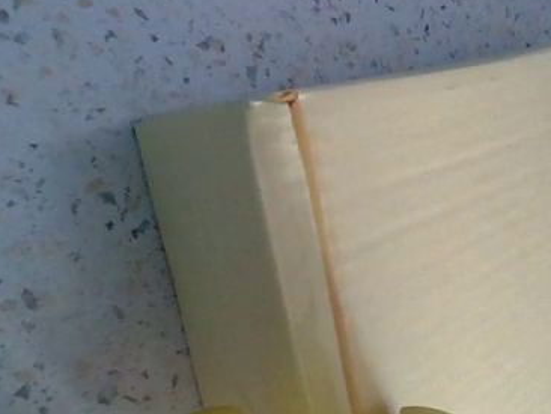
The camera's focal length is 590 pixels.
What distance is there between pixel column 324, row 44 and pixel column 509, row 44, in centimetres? About 8.3 centimetres.
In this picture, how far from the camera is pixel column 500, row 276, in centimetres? Close to 11.0 centimetres.
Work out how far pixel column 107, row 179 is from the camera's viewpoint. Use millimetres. The depth is 105 millimetres.
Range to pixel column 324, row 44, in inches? Pixel column 324, row 44 sits about 5.4 inches away.
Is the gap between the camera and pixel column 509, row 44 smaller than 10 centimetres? no
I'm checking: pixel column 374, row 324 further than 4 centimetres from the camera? yes
